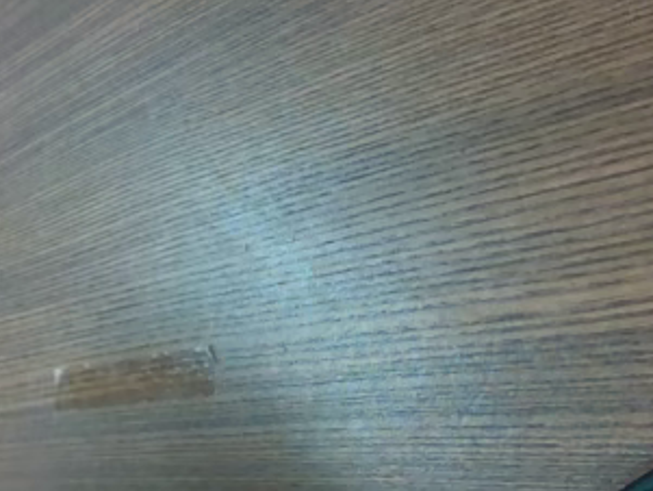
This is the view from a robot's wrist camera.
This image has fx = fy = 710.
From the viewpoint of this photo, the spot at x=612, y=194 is 16.4 centimeters away.
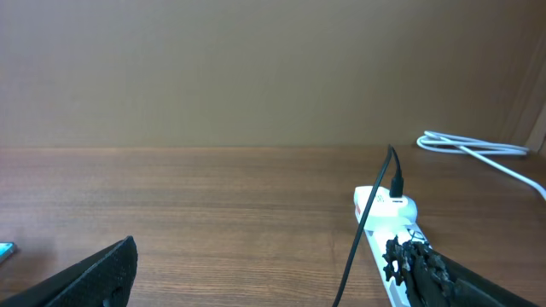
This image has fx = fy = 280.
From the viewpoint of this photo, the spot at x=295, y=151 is 61.3 centimeters away.
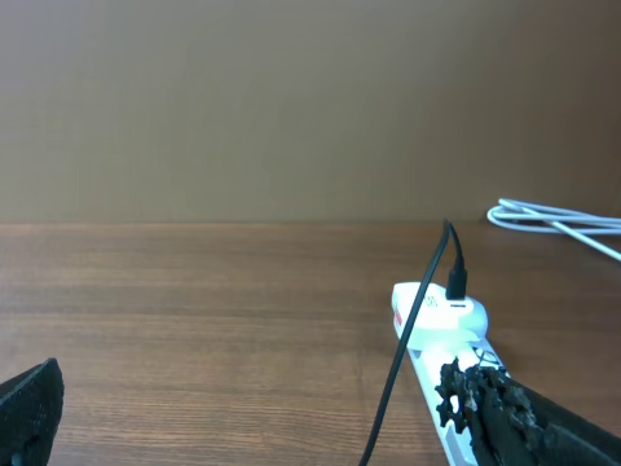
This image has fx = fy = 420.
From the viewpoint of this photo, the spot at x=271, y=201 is 62.5 centimeters away.
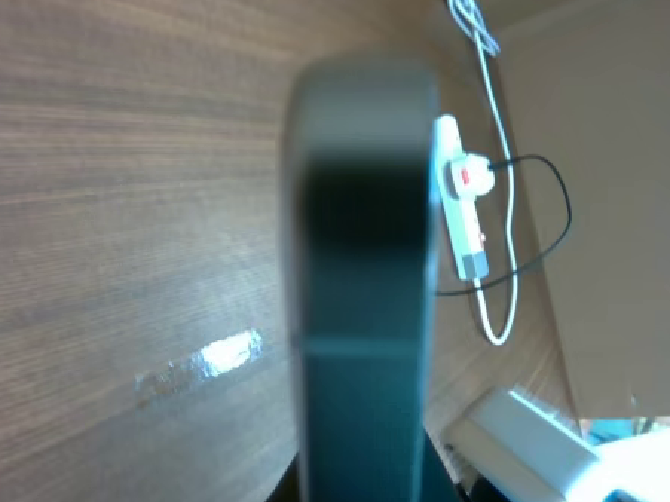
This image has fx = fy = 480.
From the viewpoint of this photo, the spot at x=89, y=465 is 22.6 centimeters away.
